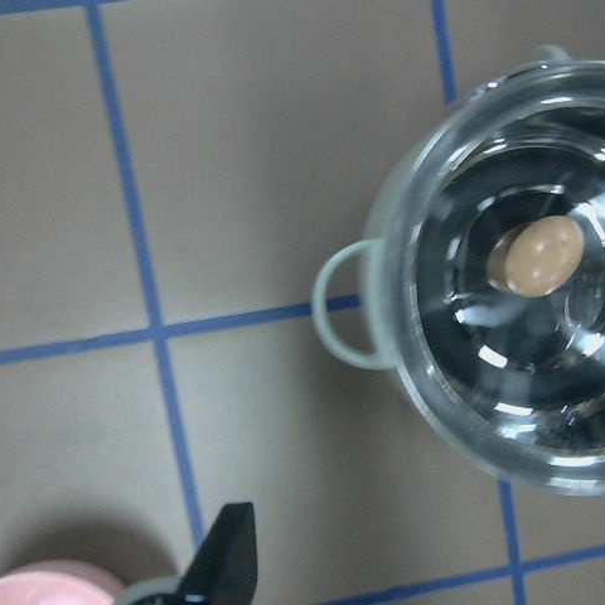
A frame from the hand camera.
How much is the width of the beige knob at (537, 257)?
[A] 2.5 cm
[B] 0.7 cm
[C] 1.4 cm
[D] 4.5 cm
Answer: [D] 4.5 cm
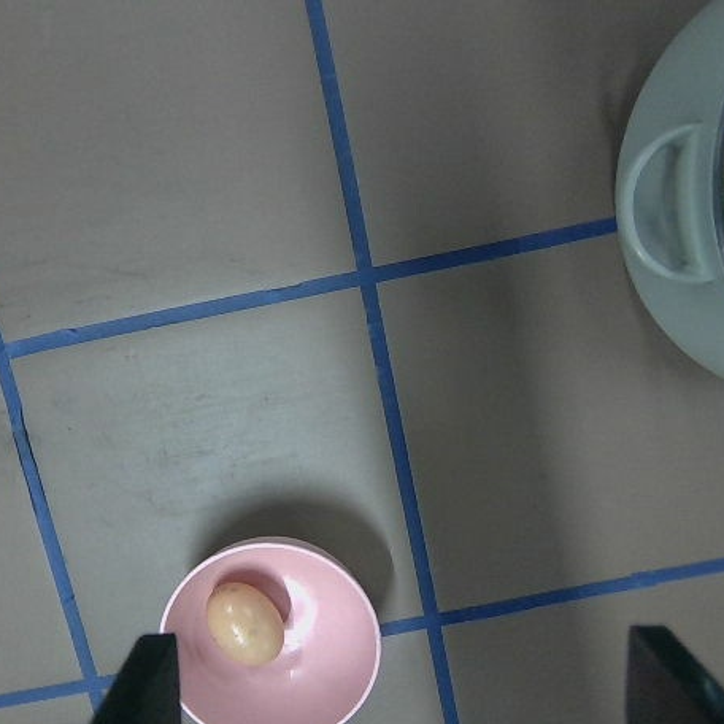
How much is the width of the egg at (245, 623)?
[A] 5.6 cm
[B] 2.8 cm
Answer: [A] 5.6 cm
